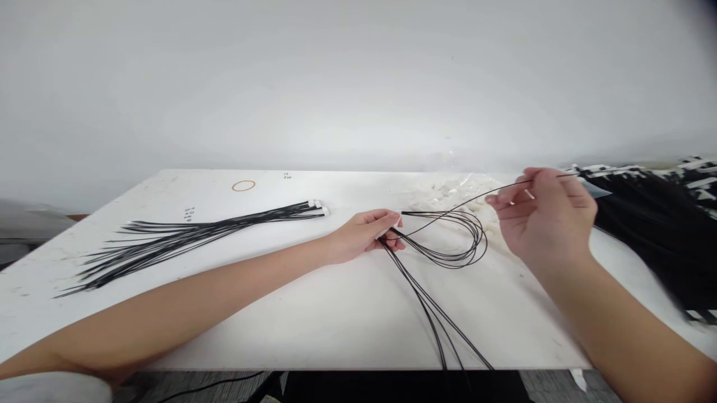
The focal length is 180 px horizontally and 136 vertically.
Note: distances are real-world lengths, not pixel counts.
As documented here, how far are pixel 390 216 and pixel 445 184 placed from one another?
0.204 meters

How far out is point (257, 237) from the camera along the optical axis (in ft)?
0.910

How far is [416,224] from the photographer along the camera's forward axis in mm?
303

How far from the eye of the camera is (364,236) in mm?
222

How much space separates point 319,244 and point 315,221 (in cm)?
9.5

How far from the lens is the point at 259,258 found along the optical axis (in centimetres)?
20.0

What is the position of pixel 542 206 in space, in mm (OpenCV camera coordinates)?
(163, 9, 162)

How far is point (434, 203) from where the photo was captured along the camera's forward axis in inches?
12.88

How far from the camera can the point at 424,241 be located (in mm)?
283

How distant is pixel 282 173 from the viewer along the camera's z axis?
1.340ft

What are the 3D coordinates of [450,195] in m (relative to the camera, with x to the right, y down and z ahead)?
(0.173, -0.012, 0.356)

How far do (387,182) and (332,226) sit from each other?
6.87 inches

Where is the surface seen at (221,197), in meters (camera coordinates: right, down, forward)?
(-0.285, -0.005, 0.348)

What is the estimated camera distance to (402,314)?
0.668 feet

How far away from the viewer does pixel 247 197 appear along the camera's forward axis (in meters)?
0.352
